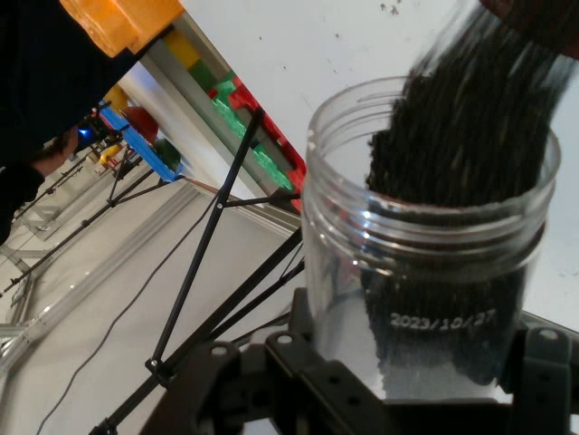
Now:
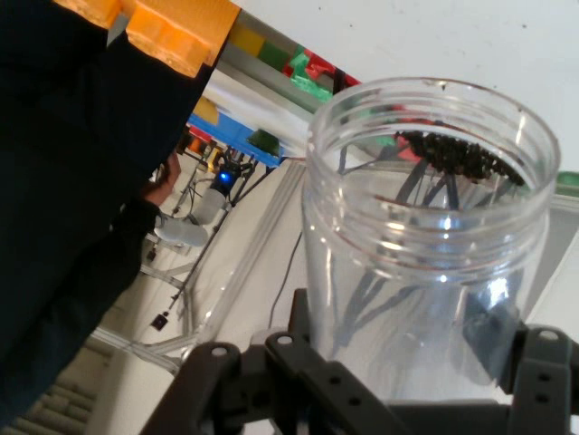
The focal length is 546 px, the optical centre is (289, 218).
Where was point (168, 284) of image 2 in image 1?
[13, 264]
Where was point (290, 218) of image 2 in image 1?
[168, 237]
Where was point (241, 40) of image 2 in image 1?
[177, 48]
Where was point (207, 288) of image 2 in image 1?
[55, 282]
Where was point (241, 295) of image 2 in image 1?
[88, 300]
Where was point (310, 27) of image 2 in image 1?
[246, 54]
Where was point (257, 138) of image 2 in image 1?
[160, 147]
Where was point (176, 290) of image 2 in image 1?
[20, 274]
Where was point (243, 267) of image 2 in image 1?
[102, 272]
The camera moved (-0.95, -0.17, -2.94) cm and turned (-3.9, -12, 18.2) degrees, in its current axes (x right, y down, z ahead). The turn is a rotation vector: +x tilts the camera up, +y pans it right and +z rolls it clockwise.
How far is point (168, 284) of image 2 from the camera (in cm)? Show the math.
Match in image 1: (13, 264)
Lens distortion: small
Corrected for the turn = (13, 264) rotated by (3.9, 12, -18.2) degrees = (164, 285)
Shift in x = 164 - 168 = -4 px, too small to triangulate
Depth by eye ≈ 487.3 cm
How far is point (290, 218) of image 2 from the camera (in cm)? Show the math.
Match in image 1: (168, 237)
Lens distortion: small
Corrected for the turn = (168, 237) rotated by (3.9, 12, -18.2) degrees = (288, 218)
Shift in x = 288 - 290 = -2 px, too small to triangulate
Depth by eye ≈ 293.7 cm
